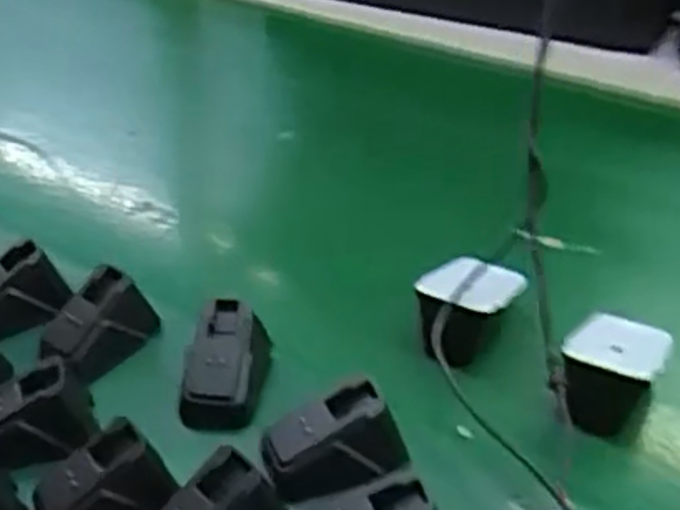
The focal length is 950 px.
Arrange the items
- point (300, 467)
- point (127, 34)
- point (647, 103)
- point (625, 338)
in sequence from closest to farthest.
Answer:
point (300, 467)
point (625, 338)
point (647, 103)
point (127, 34)

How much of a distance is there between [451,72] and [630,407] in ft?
1.500

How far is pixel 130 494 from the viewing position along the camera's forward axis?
0.441 meters

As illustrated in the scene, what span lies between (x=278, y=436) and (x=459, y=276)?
14.5cm

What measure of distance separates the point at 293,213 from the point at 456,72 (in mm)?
218

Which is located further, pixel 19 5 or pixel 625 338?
pixel 19 5

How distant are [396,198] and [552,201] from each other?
0.326 meters

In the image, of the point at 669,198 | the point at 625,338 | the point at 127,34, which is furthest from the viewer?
the point at 127,34

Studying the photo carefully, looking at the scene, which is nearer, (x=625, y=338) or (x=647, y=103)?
(x=625, y=338)

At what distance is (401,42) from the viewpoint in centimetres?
89.2

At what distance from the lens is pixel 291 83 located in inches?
38.01

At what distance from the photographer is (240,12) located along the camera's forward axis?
986 mm

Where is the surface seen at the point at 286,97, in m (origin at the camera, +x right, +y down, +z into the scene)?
(-0.056, -0.155, 0.971)

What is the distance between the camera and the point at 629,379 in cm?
47.8

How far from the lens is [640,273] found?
629 mm

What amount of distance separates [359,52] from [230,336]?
47.2 cm

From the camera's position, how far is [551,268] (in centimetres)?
63.3

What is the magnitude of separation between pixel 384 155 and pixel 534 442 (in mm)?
495

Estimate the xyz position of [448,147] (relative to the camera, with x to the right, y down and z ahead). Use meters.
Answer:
(0.093, -0.093, 0.876)

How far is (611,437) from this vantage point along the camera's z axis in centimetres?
49.0

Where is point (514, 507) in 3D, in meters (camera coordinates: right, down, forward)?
(0.080, 0.118, 0.440)

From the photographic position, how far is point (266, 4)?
3.165ft
